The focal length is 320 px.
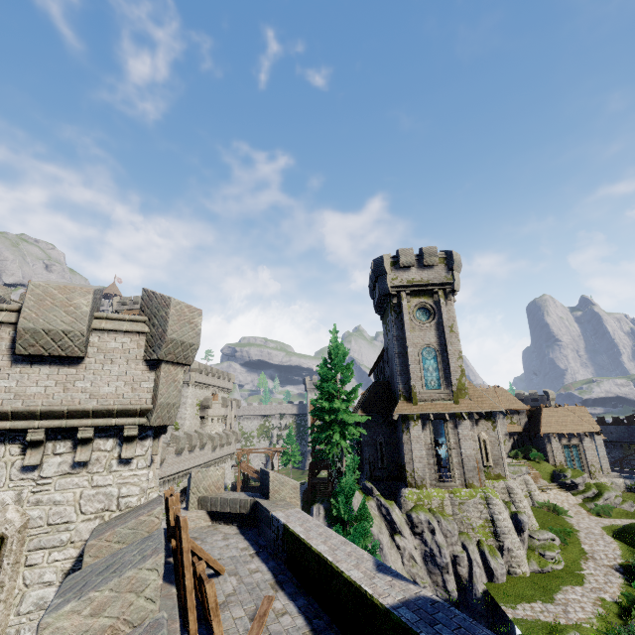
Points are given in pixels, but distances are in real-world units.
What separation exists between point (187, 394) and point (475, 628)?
5754 cm

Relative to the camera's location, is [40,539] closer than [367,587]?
No

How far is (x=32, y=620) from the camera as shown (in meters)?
7.05

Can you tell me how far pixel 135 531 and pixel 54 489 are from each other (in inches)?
101

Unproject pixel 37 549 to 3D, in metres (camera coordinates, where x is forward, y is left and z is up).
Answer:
(7.39, 6.52, -5.39)

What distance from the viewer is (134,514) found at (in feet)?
24.7

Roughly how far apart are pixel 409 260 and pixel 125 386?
2597 centimetres

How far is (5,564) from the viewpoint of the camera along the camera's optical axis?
23.0ft

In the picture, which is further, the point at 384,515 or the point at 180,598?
the point at 384,515

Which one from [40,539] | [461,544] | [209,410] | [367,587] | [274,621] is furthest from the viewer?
[209,410]

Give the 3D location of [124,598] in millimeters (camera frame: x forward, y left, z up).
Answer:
(4480, 2723, -3969)

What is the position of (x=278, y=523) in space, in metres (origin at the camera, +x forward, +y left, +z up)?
(9.69, 1.20, -6.28)

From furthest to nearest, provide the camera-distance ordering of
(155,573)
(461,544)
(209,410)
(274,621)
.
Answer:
(209,410), (461,544), (274,621), (155,573)

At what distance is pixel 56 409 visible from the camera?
25.6 feet

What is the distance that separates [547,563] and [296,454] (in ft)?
166

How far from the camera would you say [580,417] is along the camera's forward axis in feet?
147

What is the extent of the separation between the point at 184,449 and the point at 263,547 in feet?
97.8

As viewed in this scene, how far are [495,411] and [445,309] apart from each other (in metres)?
10.1

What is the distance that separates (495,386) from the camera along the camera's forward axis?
48.1m

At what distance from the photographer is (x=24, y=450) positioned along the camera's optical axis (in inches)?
305

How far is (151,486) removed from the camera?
9.24m

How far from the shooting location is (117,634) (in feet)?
14.3

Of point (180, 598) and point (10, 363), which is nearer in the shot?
point (180, 598)
